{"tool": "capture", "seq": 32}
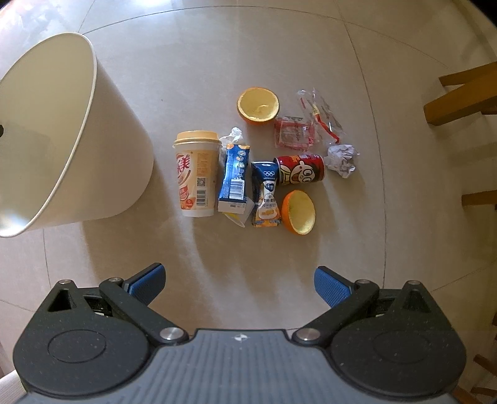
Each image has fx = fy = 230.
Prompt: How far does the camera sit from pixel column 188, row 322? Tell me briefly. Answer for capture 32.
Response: Approximately 41.1 cm.

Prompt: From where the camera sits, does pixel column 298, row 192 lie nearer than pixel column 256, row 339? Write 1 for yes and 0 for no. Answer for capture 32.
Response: 0

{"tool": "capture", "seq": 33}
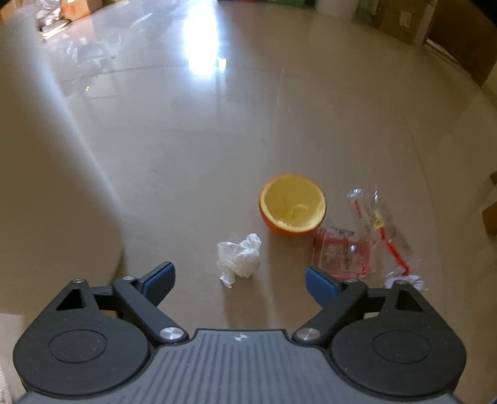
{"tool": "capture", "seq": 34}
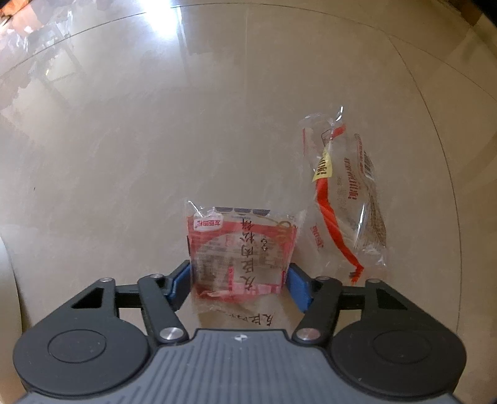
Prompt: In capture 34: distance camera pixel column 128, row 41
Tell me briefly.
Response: Close to 21.3 cm.

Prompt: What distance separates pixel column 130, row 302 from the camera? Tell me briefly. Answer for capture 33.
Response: Roughly 6.9 cm from the viewpoint.

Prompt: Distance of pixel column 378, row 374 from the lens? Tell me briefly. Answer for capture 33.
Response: The camera is 3.6 cm from pixel column 378, row 374.

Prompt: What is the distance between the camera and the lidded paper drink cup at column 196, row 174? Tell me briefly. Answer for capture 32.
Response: About 35.2 cm.

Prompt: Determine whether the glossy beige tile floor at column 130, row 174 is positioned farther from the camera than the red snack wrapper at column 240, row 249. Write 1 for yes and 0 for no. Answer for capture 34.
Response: 1

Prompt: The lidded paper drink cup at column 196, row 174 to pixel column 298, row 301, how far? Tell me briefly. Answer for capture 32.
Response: That's roughly 31.1 cm.

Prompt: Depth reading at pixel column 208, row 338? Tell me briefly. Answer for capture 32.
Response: I'd estimate 5.5 cm.

